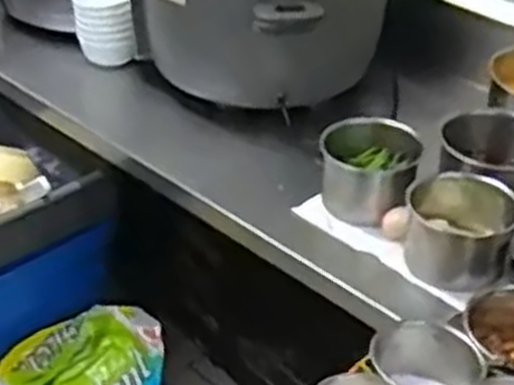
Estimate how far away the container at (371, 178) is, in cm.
117.1
